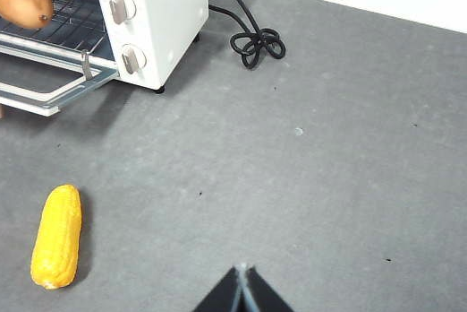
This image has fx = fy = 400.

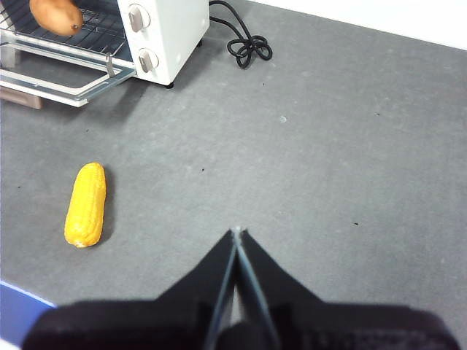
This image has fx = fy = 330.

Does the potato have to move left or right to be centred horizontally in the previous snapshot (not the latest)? Right
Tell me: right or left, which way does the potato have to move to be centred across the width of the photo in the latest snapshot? Right
